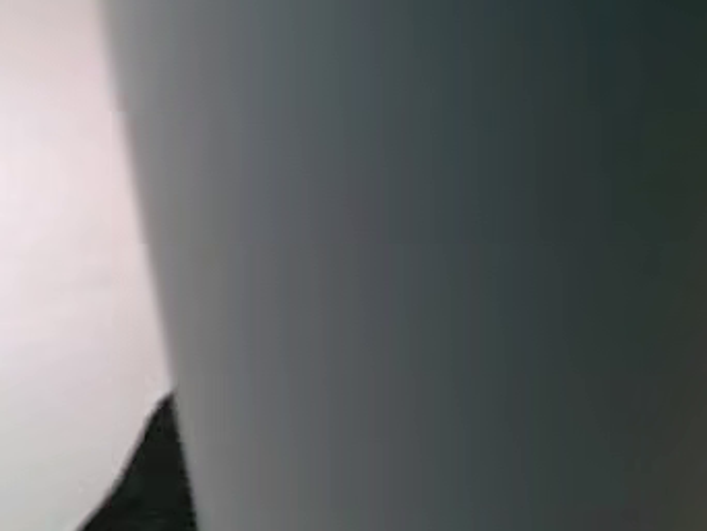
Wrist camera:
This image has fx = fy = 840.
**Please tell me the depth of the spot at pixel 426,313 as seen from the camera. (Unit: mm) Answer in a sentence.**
In this image, the depth of the spot at pixel 426,313 is roughly 49 mm.

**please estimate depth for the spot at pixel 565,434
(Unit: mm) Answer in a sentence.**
The camera is separated from the spot at pixel 565,434 by 50 mm.

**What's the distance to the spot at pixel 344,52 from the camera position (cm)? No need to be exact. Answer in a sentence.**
The spot at pixel 344,52 lies at roughly 5 cm from the camera.

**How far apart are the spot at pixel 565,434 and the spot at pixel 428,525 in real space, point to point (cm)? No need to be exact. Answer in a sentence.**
The segment joining the spot at pixel 565,434 and the spot at pixel 428,525 has a length of 1 cm.

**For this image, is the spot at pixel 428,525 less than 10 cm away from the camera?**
Yes

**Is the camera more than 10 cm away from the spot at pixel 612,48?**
No

